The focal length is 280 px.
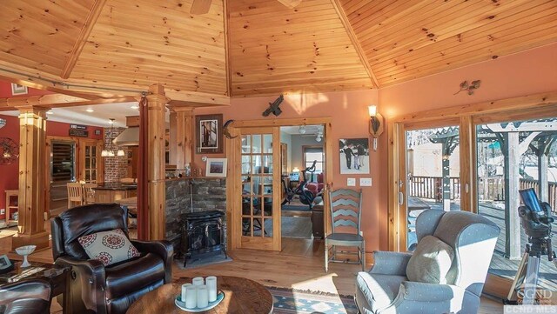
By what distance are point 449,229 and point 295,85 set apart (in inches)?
110

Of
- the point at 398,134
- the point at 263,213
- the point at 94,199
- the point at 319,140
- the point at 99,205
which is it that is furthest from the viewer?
the point at 319,140

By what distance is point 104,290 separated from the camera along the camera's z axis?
2.27 meters

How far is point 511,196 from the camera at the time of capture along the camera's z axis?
289cm

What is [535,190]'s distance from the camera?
2.68 m

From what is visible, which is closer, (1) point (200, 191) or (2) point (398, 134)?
(2) point (398, 134)

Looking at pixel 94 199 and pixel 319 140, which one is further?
pixel 319 140

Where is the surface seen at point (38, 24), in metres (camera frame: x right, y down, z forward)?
(-2.36, -1.30, 2.75)

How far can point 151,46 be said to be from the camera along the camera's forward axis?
3.40 m

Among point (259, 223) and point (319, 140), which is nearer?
point (259, 223)

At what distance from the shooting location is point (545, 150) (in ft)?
8.69

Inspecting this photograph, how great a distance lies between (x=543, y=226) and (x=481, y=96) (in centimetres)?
134

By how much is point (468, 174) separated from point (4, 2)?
4.79m

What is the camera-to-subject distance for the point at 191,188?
457cm

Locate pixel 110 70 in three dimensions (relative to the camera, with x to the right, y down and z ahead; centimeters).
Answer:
(-216, -111, 359)

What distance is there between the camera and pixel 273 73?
3.99 m

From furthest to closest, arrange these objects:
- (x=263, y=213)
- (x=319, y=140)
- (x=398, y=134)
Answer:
(x=319, y=140)
(x=263, y=213)
(x=398, y=134)

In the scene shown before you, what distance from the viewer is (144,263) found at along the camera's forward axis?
2.61m

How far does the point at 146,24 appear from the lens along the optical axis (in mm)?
3127

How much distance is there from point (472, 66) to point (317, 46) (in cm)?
171

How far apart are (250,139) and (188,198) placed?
1383 mm

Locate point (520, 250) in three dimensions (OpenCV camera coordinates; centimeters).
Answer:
(246, 95, 285)

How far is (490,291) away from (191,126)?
14.7 feet
